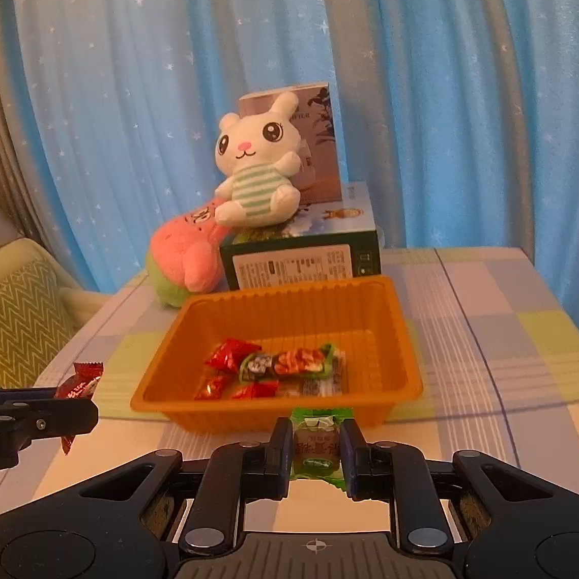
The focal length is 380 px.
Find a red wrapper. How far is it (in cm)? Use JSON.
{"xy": [227, 360], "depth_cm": 43.3}
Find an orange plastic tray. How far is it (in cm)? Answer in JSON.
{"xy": [357, 314], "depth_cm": 47.8}
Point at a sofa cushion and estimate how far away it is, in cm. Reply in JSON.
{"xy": [15, 325], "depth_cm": 93.7}
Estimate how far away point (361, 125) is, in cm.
58.6
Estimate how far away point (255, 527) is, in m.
0.295
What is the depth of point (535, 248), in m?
0.609
